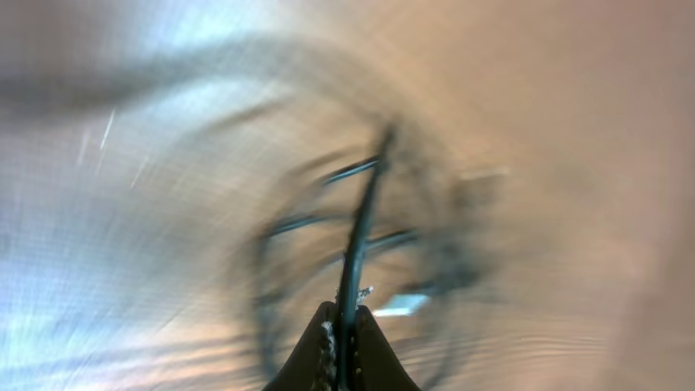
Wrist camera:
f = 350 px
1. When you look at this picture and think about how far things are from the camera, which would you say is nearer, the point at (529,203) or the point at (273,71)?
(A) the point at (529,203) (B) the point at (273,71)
B
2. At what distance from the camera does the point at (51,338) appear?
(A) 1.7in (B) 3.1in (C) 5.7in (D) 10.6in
C
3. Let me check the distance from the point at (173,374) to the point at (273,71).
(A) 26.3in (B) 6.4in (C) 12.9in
B
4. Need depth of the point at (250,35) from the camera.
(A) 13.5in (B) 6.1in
B
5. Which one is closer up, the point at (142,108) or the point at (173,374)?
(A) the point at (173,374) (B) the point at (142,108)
B
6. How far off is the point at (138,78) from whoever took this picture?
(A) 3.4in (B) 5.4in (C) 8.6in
B
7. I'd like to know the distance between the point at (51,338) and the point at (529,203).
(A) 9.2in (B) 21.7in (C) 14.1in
C
